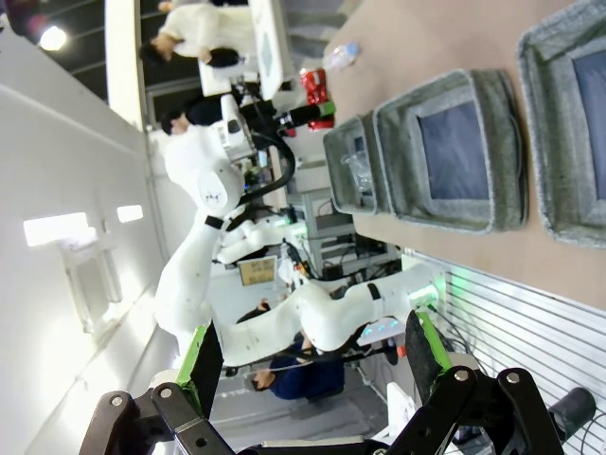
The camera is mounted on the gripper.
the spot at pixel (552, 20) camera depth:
217 millimetres
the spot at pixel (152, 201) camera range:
5678 millimetres
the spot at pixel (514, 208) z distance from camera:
391 millimetres
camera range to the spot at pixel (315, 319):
818 millimetres
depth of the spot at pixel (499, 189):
380 millimetres
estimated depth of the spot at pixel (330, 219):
2735 millimetres
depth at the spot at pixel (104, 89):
4542 millimetres
